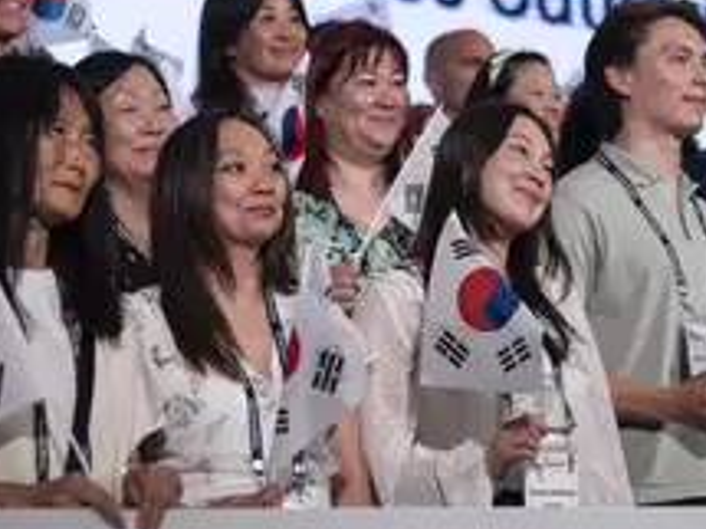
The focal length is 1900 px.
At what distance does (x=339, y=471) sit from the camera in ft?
9.55

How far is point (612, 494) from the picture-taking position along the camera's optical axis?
118 inches

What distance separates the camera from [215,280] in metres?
2.94

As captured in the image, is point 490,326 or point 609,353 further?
point 609,353

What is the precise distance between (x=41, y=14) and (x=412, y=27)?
2.00 metres

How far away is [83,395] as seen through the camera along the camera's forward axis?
8.71ft

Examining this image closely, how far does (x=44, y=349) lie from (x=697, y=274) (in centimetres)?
130

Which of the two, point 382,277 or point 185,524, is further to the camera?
point 382,277

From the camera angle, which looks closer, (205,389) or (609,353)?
(205,389)

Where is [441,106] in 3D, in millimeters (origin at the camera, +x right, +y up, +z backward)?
(214, 378, -4561)

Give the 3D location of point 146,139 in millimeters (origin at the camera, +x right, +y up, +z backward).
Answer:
(-365, 221, -3418)

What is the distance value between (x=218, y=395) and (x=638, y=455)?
86 centimetres

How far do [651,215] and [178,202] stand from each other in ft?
3.03

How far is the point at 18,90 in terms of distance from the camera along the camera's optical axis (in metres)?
2.71

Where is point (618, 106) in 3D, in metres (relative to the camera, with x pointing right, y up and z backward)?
(0.52, 0.31, -3.66)

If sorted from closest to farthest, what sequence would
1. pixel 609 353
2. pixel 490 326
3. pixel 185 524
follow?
pixel 185 524 < pixel 490 326 < pixel 609 353

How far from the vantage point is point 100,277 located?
2758 mm

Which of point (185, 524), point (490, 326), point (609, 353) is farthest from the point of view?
point (609, 353)

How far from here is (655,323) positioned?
130 inches

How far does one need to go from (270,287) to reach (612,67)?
3.19 ft

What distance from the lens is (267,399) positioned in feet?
9.17

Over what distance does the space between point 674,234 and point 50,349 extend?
4.19ft

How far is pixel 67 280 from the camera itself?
8.98 ft
